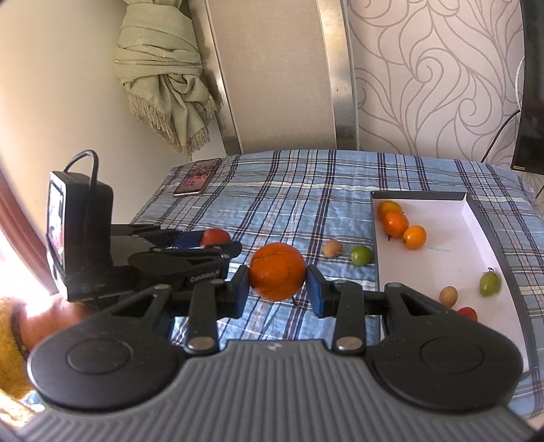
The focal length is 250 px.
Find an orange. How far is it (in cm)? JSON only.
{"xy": [277, 271], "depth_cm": 12.7}
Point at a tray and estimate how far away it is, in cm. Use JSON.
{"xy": [490, 234], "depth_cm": 25.0}
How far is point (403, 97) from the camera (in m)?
0.540
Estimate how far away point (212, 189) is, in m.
0.549
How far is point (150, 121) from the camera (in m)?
0.556
